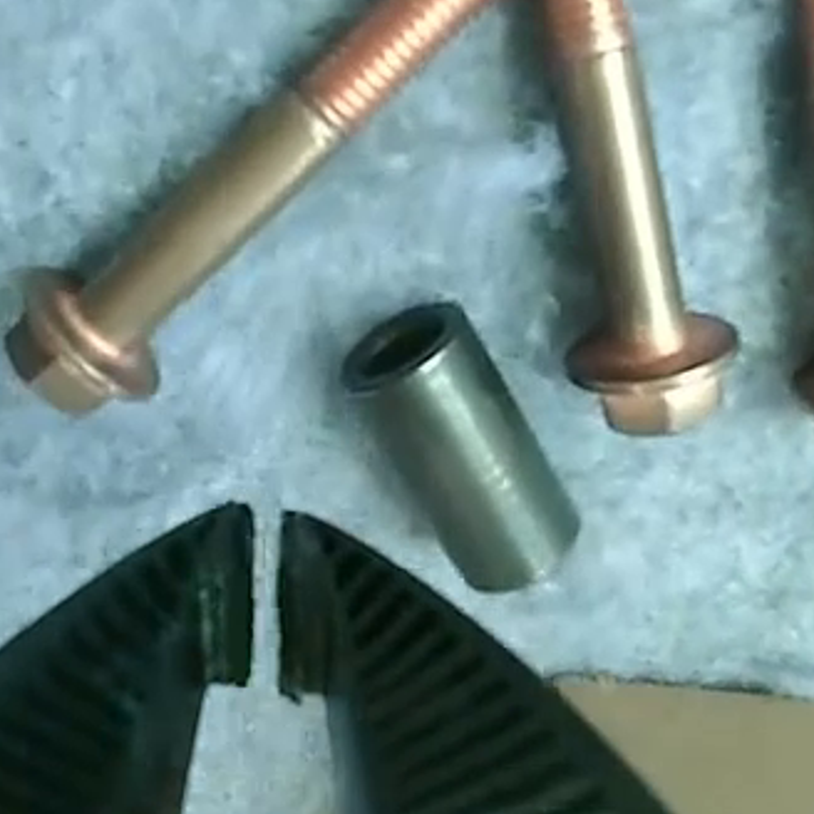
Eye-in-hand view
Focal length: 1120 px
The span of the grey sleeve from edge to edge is 0.017 m.
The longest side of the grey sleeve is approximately 0.038 m.
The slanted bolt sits 0.126 m from the camera.
